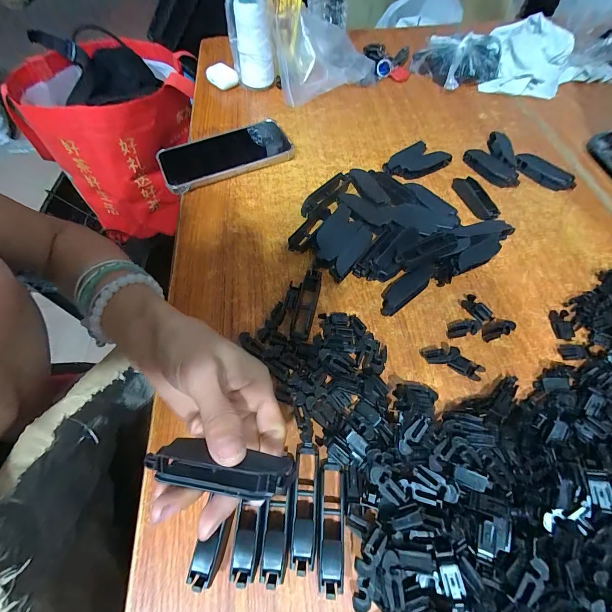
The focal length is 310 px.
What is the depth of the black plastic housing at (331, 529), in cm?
20.9
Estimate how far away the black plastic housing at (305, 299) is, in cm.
29.0
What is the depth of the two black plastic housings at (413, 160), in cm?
39.0
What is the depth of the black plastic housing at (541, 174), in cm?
37.9
